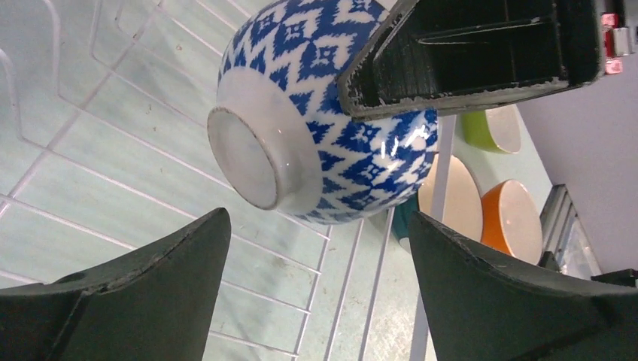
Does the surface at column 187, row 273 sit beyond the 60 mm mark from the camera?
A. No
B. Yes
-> B
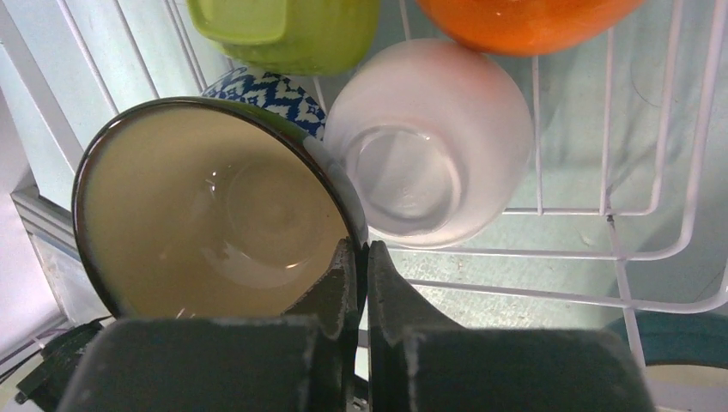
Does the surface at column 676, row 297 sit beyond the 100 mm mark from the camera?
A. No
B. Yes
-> B
